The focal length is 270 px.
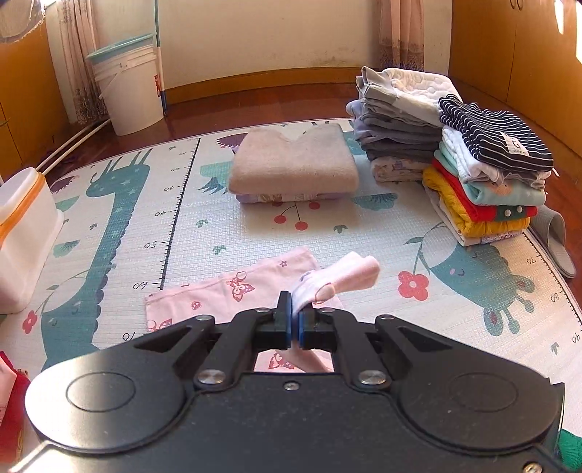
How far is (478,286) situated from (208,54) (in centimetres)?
155.2

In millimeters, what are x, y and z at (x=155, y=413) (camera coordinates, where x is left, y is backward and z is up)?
(29, -43, -38)

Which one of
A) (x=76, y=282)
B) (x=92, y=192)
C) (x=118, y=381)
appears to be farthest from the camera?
(x=92, y=192)

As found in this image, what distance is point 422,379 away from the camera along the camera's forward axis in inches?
2.12

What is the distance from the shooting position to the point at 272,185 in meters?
0.51

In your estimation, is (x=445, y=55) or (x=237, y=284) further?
(x=445, y=55)

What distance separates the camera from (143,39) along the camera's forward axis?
2.714ft

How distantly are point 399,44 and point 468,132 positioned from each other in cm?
118.9

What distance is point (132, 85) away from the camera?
940 millimetres

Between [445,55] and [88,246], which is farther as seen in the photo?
[445,55]

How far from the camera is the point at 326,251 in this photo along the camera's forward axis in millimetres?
463

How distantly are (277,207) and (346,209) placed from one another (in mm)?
143

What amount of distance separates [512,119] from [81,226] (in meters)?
1.06

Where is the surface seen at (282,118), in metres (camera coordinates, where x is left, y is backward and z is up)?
(0.037, -0.966, 0.441)

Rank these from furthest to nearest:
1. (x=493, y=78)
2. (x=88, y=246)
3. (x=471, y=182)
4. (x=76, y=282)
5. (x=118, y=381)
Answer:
1. (x=493, y=78)
2. (x=88, y=246)
3. (x=76, y=282)
4. (x=471, y=182)
5. (x=118, y=381)

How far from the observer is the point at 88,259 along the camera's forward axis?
0.48 m

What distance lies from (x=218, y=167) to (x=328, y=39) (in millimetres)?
1100

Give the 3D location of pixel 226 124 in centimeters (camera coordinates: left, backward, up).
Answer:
(25.4, -95.6, 41.8)

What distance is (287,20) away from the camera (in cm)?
110.9

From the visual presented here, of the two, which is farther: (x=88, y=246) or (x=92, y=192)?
(x=92, y=192)

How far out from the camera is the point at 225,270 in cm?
44.4

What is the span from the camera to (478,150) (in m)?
0.34

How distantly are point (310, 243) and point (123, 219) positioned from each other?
45.4 centimetres
